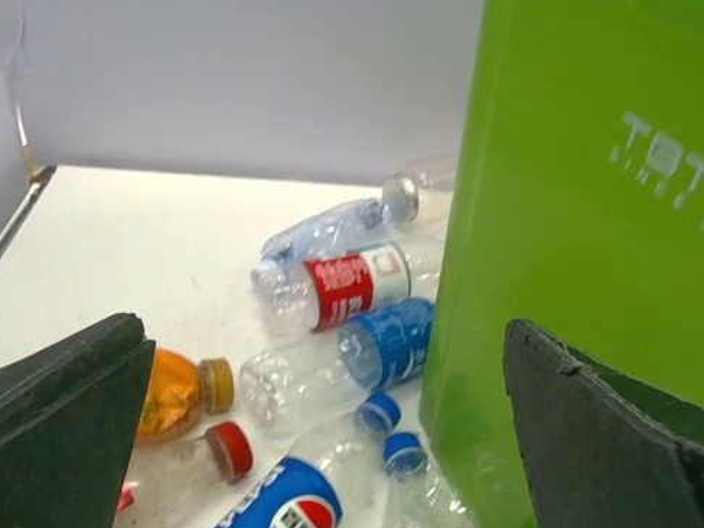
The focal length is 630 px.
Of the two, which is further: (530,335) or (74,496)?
(530,335)

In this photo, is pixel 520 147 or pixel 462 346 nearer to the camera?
pixel 520 147

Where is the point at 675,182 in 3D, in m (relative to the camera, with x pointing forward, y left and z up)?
(0.218, -0.113, 0.029)

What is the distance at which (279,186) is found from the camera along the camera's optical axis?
29.30 inches

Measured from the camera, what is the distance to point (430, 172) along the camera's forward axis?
26.88 inches

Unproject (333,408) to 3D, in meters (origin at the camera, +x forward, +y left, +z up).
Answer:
(0.491, 0.014, -0.114)

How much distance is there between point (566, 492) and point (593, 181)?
0.580ft

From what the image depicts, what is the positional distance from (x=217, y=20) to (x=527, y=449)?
24.04 inches

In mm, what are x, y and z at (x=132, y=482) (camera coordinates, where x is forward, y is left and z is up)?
(388, 138, -137)

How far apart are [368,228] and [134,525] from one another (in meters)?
0.37

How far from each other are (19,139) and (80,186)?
0.09 meters

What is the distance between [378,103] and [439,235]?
16.5cm

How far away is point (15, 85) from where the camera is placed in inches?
26.72

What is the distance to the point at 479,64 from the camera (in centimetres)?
30.7

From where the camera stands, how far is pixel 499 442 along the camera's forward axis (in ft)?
1.28

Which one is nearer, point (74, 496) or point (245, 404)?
point (74, 496)

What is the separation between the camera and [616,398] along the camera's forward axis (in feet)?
0.31

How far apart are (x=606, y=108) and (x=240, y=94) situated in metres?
0.52

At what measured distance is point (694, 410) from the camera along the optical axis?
0.09 m

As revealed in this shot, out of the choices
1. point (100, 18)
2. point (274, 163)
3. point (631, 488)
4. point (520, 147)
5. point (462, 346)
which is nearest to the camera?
point (631, 488)

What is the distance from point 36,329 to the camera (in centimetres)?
54.3

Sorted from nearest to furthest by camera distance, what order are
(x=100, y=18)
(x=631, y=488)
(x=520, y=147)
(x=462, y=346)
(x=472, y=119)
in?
(x=631, y=488), (x=520, y=147), (x=472, y=119), (x=462, y=346), (x=100, y=18)

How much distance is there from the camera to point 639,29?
8.44 inches
